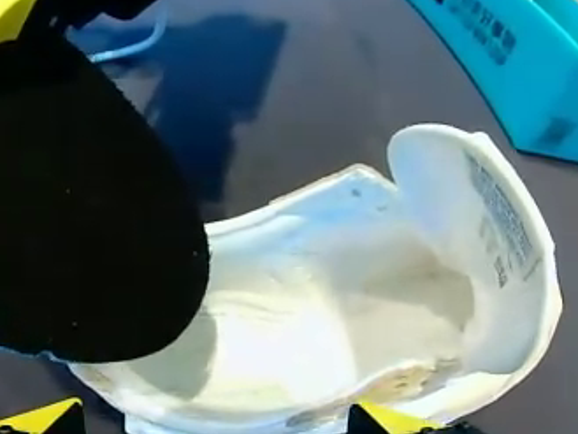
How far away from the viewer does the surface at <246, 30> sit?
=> About 39.0 cm.
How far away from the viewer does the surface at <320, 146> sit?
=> About 29.8 cm.
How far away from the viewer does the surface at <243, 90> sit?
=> About 32.7 cm.
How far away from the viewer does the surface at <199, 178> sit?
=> About 26.7 cm.
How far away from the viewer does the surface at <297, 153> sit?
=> About 29.1 cm.
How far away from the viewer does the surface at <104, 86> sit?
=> About 8.7 cm.
